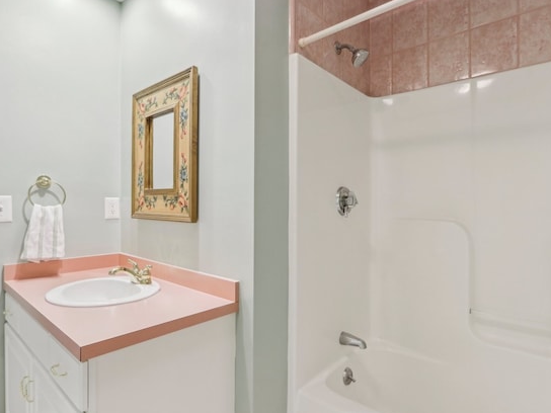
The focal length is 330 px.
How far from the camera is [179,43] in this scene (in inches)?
60.6

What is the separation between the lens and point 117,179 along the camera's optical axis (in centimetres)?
201

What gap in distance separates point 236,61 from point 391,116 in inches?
37.5

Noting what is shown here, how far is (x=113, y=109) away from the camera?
77.8 inches

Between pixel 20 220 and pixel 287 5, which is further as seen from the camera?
pixel 20 220

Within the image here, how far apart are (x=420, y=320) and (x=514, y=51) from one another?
53.1 inches

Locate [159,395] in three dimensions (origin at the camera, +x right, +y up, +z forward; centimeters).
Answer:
(-37, -60, 107)

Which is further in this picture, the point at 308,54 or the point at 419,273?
the point at 419,273

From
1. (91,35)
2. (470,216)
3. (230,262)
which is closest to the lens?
(230,262)

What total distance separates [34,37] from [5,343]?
1.48 meters

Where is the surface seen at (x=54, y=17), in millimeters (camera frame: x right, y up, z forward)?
(-1129, 966, 1746)

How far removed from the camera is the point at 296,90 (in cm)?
134

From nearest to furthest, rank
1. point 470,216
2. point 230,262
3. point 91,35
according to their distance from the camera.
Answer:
1. point 230,262
2. point 470,216
3. point 91,35

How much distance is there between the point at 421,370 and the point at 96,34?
8.19ft

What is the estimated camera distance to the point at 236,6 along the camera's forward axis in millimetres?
1273

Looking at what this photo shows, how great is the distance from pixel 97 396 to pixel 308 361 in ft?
2.56

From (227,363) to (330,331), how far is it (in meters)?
0.51

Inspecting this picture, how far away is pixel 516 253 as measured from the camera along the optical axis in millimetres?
1457

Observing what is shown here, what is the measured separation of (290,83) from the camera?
1348mm

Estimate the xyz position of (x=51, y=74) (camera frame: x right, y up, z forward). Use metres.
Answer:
(-1.14, 0.67, 1.74)

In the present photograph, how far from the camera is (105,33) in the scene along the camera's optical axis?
1928 millimetres

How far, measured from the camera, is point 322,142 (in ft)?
4.88

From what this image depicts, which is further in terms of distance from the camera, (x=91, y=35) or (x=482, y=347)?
(x=91, y=35)
